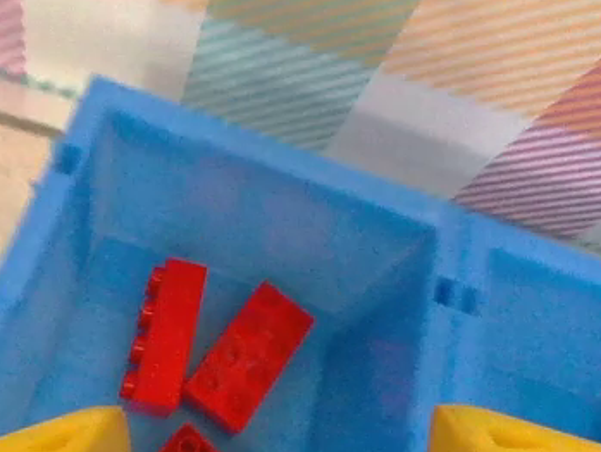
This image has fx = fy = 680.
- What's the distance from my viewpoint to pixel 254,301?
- about 318mm
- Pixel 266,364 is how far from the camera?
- about 310mm
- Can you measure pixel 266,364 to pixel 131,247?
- about 87mm
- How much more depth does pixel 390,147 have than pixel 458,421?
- about 298mm
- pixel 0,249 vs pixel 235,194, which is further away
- pixel 0,249
